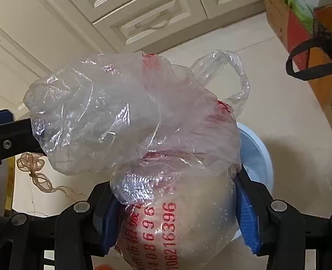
Along the camera's viewing axis, the surface at 193,239 is 3.5 inches out.
The surface at 166,246 lies at roughly 3.4 inches from the camera.
Between the surface at 255,229 and the surface at 323,73, the one closer to the camera is the surface at 255,229.
Of the surface at 311,236 and the surface at 331,41, the camera is closer to the surface at 311,236.
From where the picture was taken, the surface at 14,104 is about 43.3 inches away.
